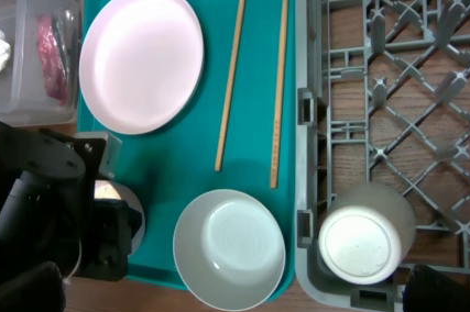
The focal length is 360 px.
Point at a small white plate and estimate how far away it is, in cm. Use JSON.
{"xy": [141, 60], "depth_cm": 45.5}
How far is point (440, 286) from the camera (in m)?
0.080
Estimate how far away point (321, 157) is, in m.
0.360
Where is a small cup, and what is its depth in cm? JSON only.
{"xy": [369, 229], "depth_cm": 23.9}
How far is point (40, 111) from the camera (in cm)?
45.2
